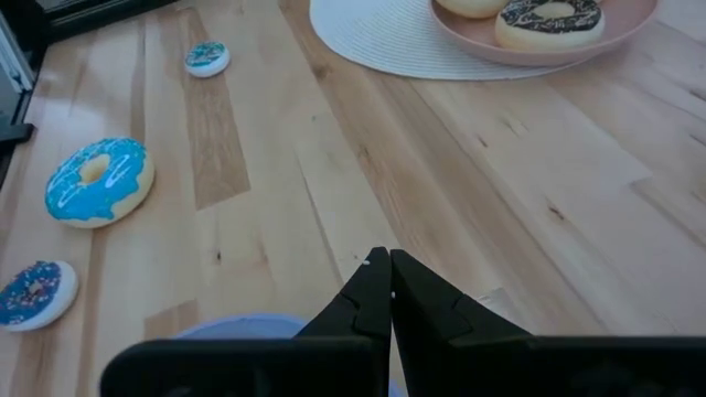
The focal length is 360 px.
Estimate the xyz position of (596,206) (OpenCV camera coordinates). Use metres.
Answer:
(0.157, 0.004, 0.231)

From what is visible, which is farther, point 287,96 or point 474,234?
point 287,96

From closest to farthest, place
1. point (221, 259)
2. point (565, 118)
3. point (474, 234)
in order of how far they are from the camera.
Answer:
point (474, 234)
point (221, 259)
point (565, 118)

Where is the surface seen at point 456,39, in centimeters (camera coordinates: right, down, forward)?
(9.2, -14.6, 32.2)

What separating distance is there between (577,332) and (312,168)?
0.206m

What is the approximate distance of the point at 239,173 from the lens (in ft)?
0.982

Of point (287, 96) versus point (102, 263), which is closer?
point (102, 263)

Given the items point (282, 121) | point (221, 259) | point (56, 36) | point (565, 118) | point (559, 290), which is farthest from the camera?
point (56, 36)

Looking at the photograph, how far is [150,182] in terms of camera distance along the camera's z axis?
0.300 meters

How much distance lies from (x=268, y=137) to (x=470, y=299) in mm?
276

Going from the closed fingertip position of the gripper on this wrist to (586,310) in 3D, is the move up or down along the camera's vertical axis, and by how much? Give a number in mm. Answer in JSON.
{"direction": "down", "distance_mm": 42}

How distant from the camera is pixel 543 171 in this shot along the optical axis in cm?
25.2

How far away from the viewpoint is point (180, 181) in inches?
12.04

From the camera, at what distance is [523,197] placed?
24.3 cm

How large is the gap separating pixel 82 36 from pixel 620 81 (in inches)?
25.48

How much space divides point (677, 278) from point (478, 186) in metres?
0.121

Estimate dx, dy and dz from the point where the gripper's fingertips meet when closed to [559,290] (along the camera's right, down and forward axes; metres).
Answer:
(0.108, 0.033, 0.096)

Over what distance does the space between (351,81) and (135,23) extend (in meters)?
0.364

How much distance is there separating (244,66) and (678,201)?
1.284ft

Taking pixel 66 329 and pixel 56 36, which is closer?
pixel 66 329

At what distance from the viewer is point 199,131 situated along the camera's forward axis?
33.9 cm

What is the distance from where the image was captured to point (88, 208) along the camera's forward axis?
271 millimetres

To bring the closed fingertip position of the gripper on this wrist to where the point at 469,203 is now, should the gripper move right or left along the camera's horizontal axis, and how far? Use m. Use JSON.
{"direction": "right", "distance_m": 0.069}

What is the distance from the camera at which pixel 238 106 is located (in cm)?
35.2

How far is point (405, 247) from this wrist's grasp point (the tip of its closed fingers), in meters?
0.130

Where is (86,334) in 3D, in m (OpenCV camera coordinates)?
(-0.179, 0.089, 0.238)

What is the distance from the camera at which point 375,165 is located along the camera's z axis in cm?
28.0
